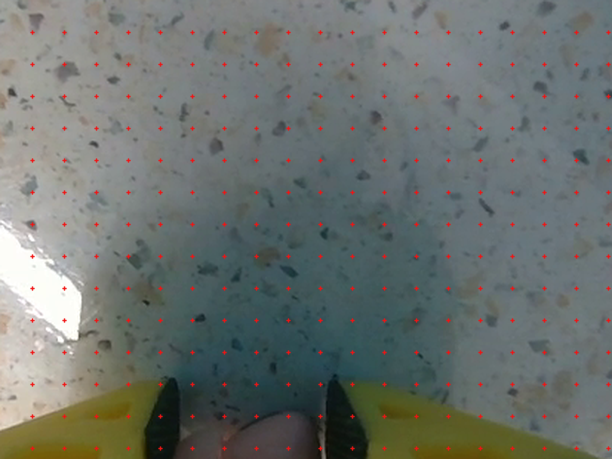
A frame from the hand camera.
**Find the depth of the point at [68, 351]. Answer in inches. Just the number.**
3.6

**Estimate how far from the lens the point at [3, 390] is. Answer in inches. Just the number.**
3.6

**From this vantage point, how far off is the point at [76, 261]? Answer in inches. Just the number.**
3.4

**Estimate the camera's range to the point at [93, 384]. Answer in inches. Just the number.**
3.6

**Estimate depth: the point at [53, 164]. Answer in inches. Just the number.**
3.3

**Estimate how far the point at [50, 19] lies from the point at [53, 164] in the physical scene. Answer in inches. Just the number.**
0.8

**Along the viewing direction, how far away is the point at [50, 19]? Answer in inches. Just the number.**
3.1

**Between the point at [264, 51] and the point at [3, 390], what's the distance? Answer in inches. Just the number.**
2.7

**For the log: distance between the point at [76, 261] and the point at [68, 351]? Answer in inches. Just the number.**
0.6

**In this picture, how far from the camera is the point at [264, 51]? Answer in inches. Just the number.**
3.2

